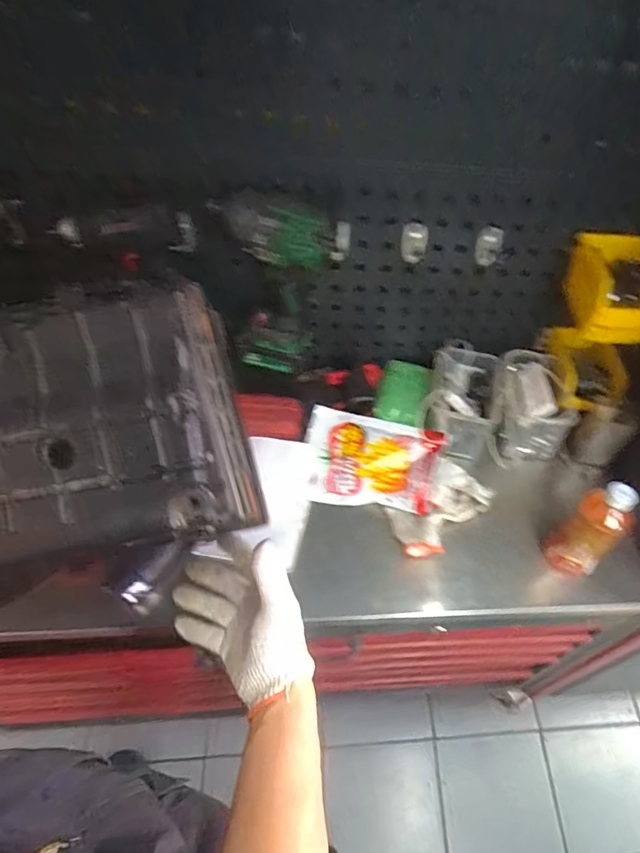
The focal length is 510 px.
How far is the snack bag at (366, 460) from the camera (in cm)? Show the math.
Opposite edges: (304, 440), (437, 467)
Actual size ≈ 22.0 cm
Size in the image = √((437 - 304)² + (467 - 440)²) = 136 px
Depth = focal length × actual size / size in the image = 510 × 22.0 / 136 = 82.5 cm
